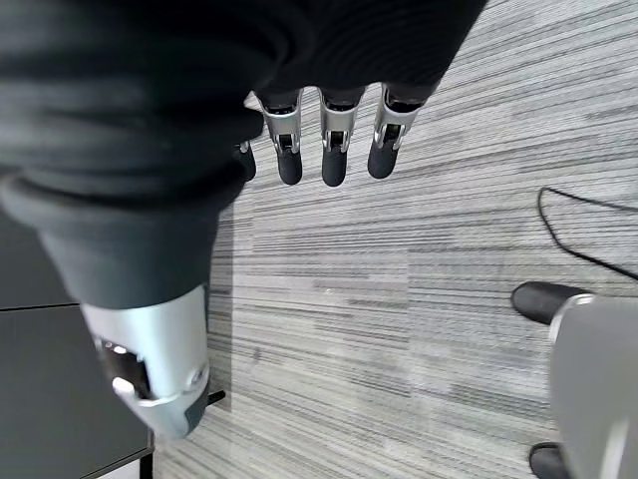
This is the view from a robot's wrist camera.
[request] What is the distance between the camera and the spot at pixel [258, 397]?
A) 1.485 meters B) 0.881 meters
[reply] B
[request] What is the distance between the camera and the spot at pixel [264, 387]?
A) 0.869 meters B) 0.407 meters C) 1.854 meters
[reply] A
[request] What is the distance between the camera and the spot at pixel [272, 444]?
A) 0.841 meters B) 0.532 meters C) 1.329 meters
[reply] A
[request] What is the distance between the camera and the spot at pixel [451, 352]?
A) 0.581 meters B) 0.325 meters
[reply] A
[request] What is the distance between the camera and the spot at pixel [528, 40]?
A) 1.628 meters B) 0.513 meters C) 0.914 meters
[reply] B
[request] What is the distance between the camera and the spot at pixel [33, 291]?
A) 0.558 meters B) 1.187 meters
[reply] A
